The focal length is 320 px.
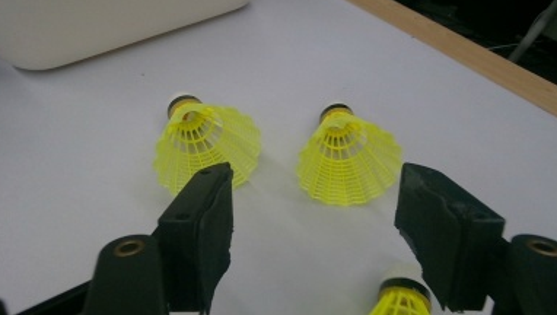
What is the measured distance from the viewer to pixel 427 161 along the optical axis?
0.245 metres

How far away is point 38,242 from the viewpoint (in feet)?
0.590

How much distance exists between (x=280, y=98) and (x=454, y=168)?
0.494 feet

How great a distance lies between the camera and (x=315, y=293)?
0.580ft

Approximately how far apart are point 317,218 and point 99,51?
0.229 meters

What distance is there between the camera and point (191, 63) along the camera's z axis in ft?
0.941

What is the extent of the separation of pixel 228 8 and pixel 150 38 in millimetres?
86

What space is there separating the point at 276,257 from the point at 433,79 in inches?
9.47

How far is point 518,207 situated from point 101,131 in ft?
1.014

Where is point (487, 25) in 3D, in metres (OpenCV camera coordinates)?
(1.005, -0.633, 1.491)

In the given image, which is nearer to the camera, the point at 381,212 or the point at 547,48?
the point at 381,212

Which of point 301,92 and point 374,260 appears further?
point 301,92

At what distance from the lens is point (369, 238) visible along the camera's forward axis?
20.0 centimetres

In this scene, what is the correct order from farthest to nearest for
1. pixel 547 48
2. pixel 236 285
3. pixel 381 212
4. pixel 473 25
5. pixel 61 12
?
1. pixel 473 25
2. pixel 547 48
3. pixel 61 12
4. pixel 381 212
5. pixel 236 285

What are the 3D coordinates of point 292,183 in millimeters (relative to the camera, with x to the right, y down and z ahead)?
(10, 18, 220)

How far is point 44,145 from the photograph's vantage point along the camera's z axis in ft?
0.719

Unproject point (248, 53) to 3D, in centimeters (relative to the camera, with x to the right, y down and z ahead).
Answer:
(-2.8, -9.9, 30.5)

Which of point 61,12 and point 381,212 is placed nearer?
point 381,212

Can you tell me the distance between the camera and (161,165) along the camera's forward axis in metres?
0.186

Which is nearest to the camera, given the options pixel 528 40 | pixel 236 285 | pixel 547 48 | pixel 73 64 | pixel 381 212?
pixel 236 285

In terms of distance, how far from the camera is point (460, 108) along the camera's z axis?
0.287m

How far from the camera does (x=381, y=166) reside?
0.202m

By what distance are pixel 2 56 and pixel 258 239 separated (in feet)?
0.777
